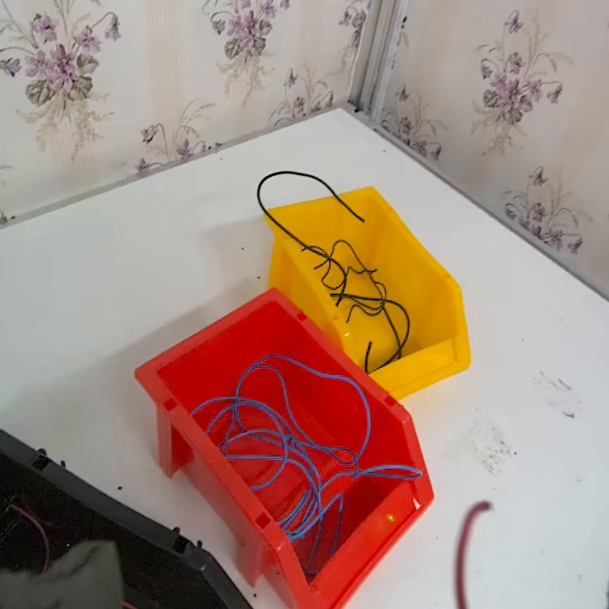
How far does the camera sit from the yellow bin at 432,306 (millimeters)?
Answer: 507mm
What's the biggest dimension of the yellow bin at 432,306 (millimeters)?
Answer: 195mm
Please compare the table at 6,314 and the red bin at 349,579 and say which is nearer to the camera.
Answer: the red bin
